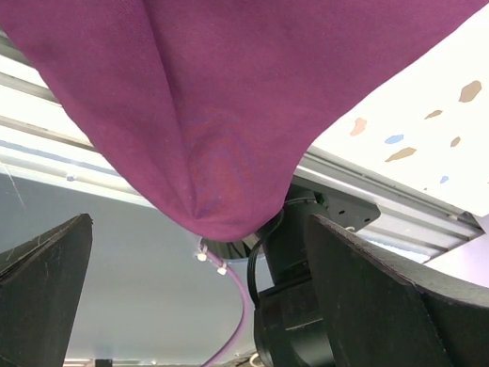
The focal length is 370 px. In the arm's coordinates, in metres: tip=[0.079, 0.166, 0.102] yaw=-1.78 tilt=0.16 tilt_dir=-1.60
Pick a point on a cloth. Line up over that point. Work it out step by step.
Cloth: pixel (200, 64)
Spot straight below the gripper: (174, 92)
Offset right in the image: about 0.017 m
Offset up in the image: about 0.011 m
Image right, in the arm's axes = (cos(yaw), sin(yaw)) = (cos(-1.78), sin(-1.78)) = (-0.208, -0.978)
Image up, in the arm's axes = (-sin(yaw), cos(yaw)) = (0.978, -0.208)
Move = offset right * image right + offset up * image up = 0.017 * (-0.208, -0.978) + 0.011 * (0.978, -0.208) = (0.007, -0.019) m
New position = tip + move = (0.079, 0.166) + (0.007, -0.019) = (0.086, 0.147) m
Length of the move = sqrt(0.007^2 + (-0.019)^2) = 0.02025 m
Lined up already (within 0.02 m)? 0.02025 >= 0.02, so no
